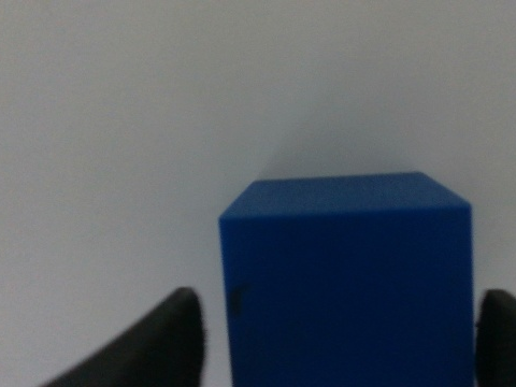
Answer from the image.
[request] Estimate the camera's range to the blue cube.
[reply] Approx. 10.9 centimetres
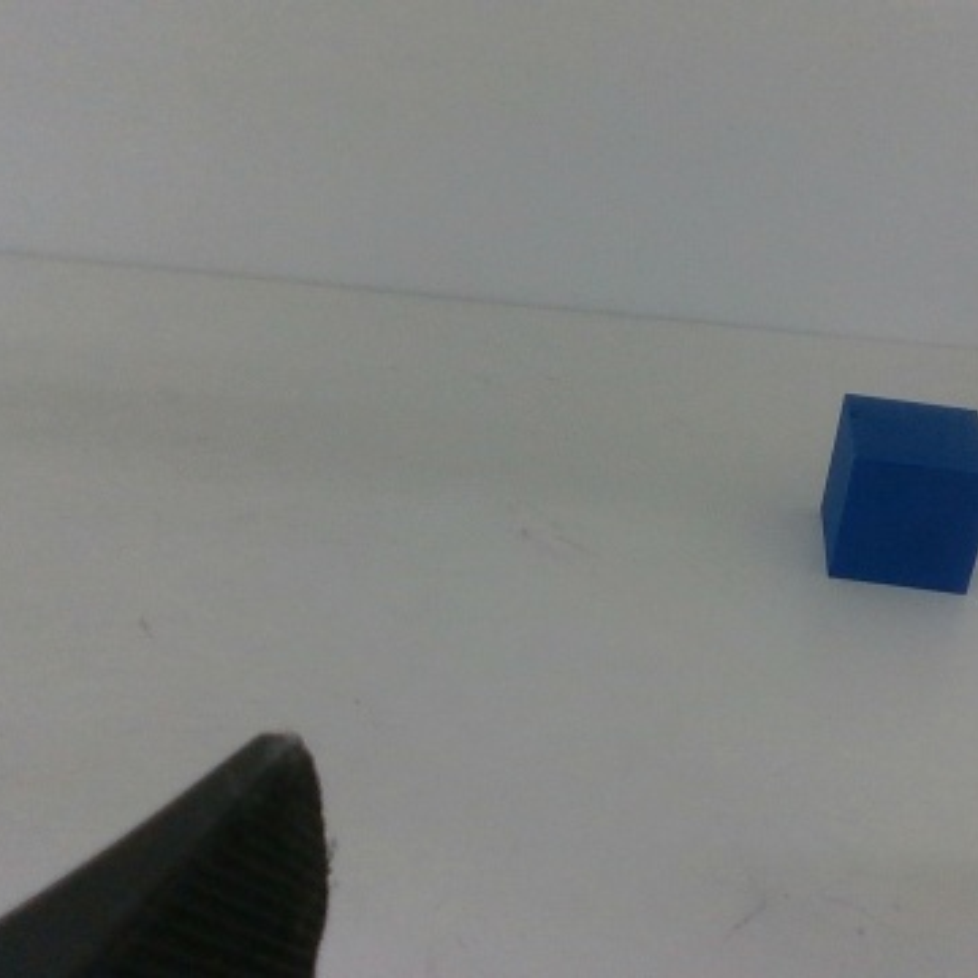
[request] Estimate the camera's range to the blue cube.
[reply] Approx. 43.2 centimetres
